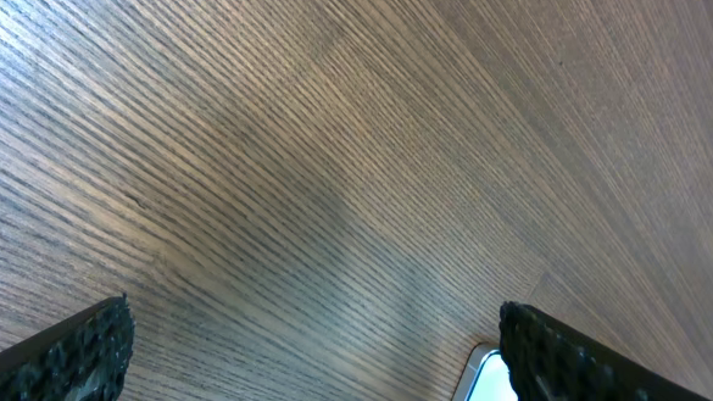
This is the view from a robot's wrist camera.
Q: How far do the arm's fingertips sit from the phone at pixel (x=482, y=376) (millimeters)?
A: 133 millimetres
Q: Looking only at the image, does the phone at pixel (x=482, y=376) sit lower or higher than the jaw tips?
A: lower
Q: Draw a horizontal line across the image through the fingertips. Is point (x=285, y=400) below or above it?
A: below
